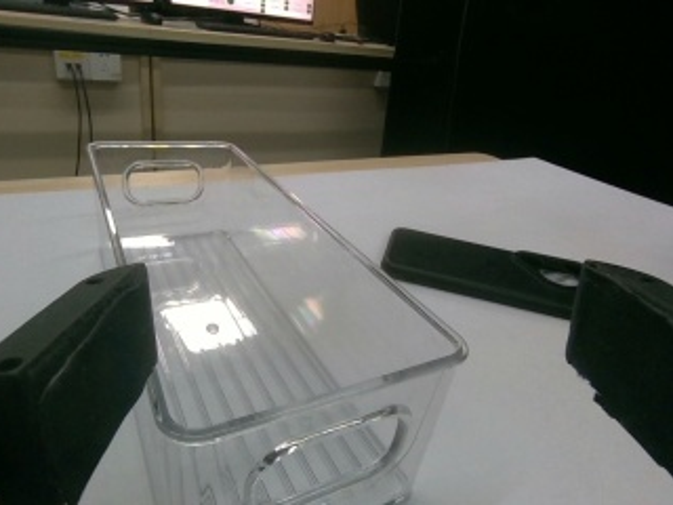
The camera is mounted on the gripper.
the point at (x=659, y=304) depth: 0.076 metres
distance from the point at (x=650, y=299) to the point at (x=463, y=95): 1.604 metres
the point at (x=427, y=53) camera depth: 1.478 metres
